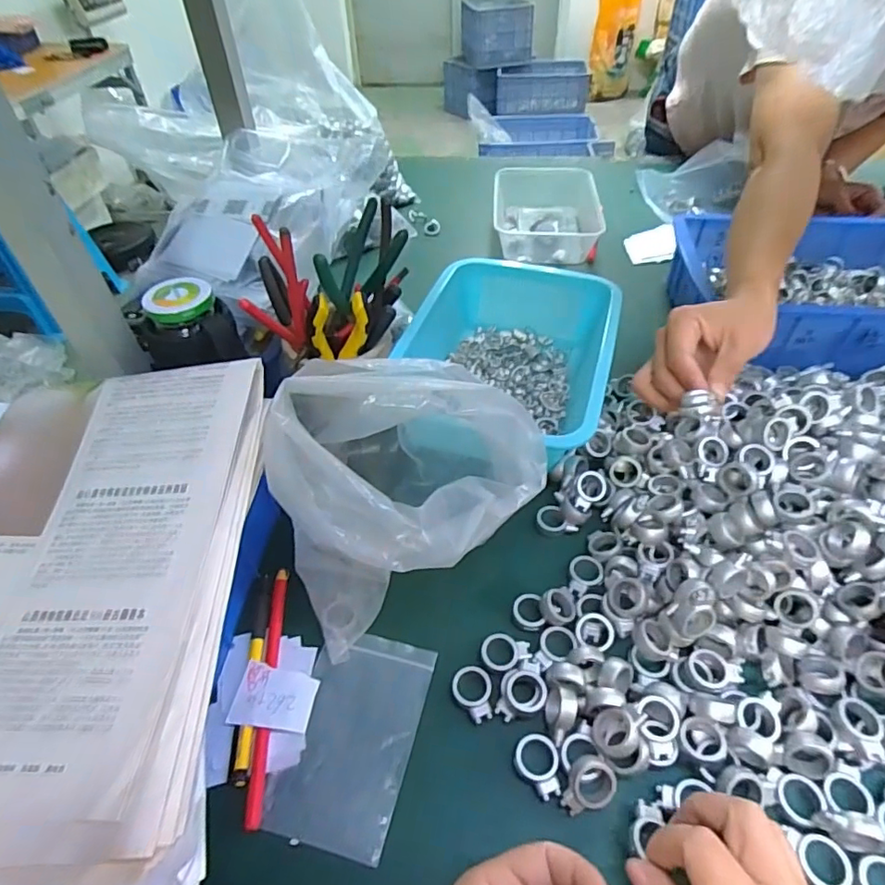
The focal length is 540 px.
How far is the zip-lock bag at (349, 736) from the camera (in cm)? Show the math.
Edge pixels: (377, 636), (316, 848)
Physical size parallel to the image plane ≈ 14.4 cm
Size in pixels = sqrt((377 - 316)^2 + (848 - 636)^2) = 221 px
Distance = focal length * physical size / size in pixels = 540 * 14.4 / 221 = 35.2 cm
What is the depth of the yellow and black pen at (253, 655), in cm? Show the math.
Edge pixels: (264, 575), (238, 787)
Physical size parallel to the image plane ≈ 14.8 cm
Size in pixels = sqrt((264 - 238)^2 + (787 - 575)^2) = 214 px
Distance = focal length * physical size / size in pixels = 540 * 14.8 / 214 = 37.3 cm
